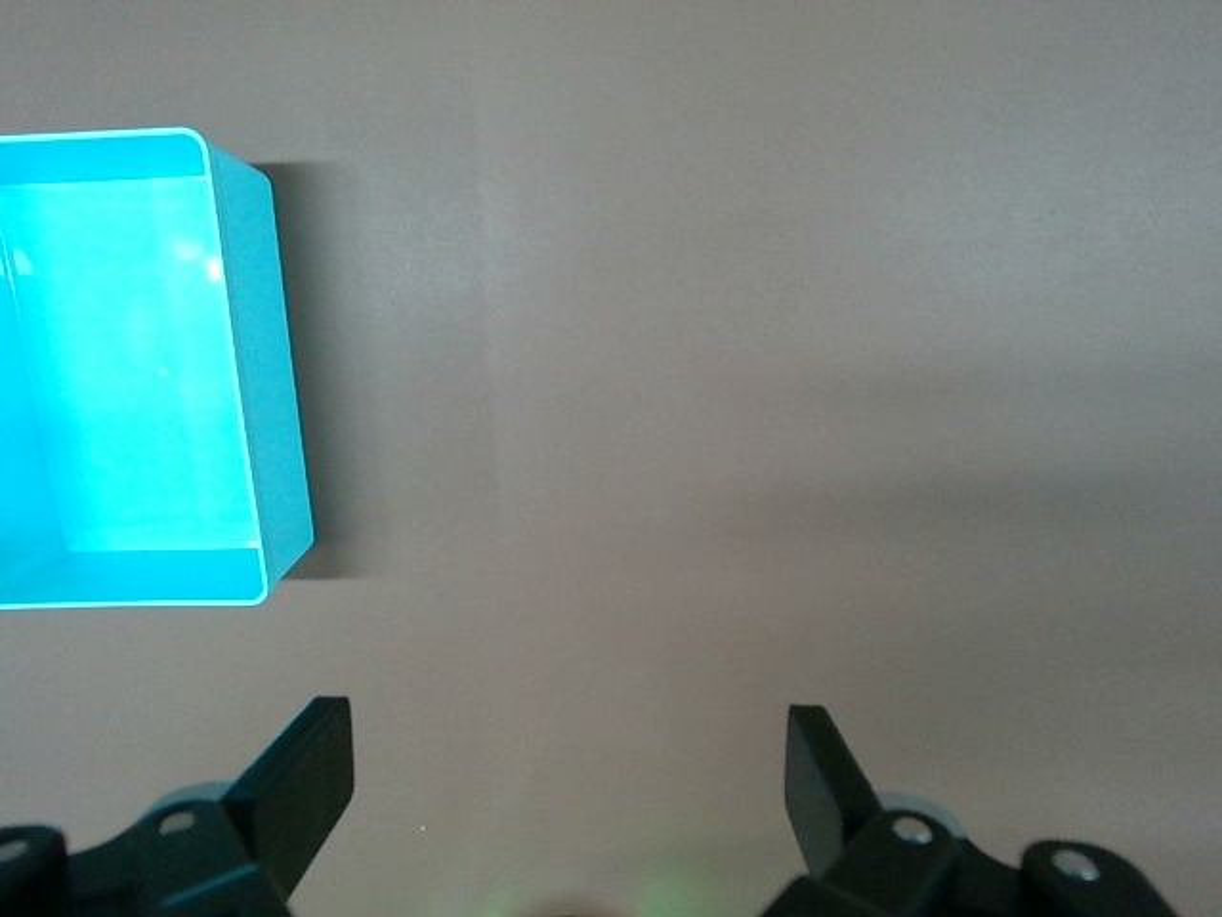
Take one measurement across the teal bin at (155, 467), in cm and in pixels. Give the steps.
Real span ≈ 33.0 cm
Edge pixels: (148, 130), (157, 604)
Apparent span = √((157 - 148)² + (604 - 130)²) = 474 px
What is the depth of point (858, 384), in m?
0.579
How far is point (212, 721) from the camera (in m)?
0.662
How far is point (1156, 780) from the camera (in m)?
0.641
